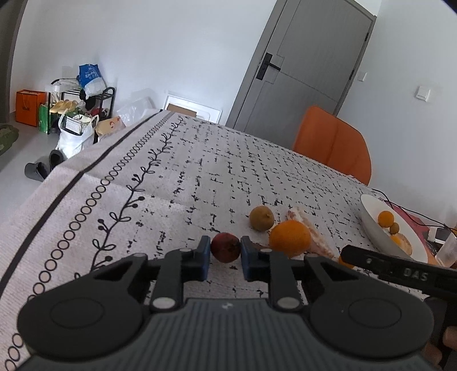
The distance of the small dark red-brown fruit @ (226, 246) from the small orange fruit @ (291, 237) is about 82 mm.
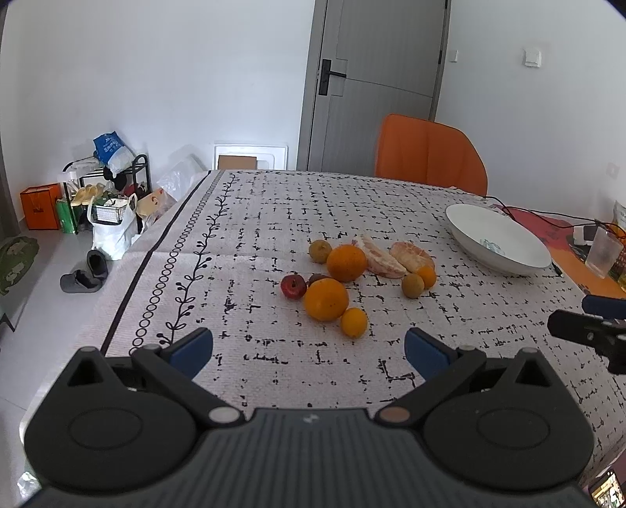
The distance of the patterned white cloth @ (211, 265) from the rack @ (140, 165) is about 1705 mm.
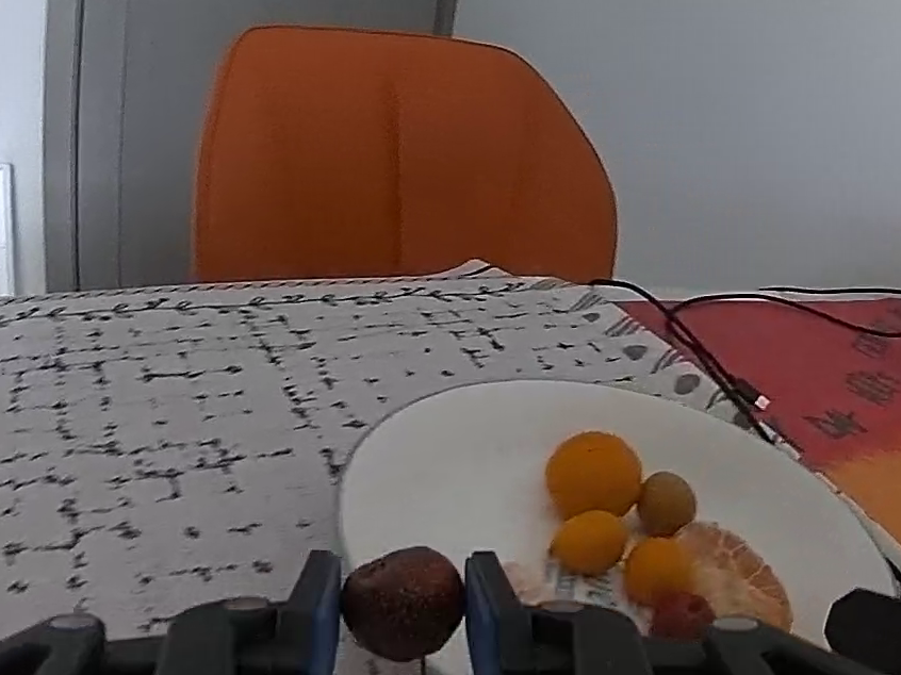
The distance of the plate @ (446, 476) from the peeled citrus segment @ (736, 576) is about 117 mm.
